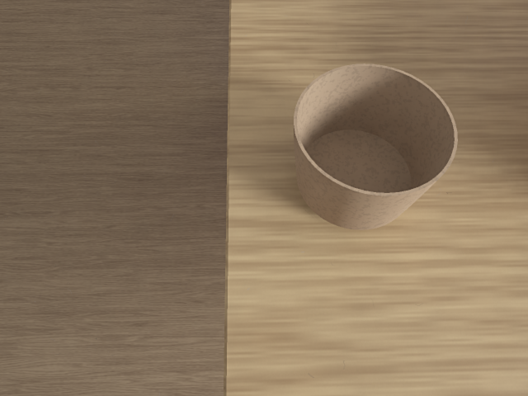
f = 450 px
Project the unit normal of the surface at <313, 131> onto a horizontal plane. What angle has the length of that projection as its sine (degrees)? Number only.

83

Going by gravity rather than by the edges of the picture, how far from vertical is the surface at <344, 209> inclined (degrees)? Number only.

7

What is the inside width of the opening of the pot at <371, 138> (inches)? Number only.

4.1

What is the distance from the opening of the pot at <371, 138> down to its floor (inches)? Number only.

2.6

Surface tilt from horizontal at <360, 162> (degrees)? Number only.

0

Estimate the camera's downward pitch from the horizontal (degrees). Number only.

62

